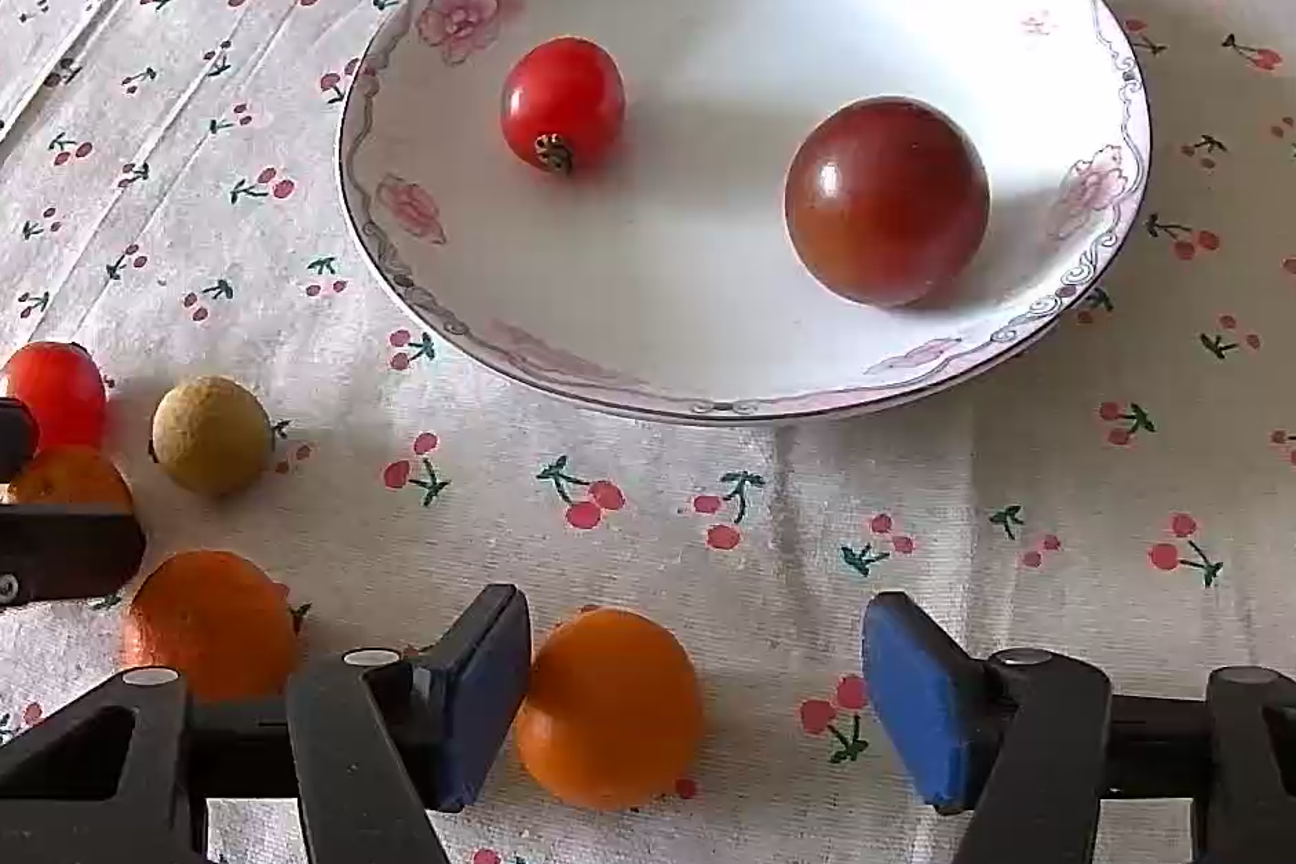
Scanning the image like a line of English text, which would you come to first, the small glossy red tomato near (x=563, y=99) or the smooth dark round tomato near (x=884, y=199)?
The small glossy red tomato
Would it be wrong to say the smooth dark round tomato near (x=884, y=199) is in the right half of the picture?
No
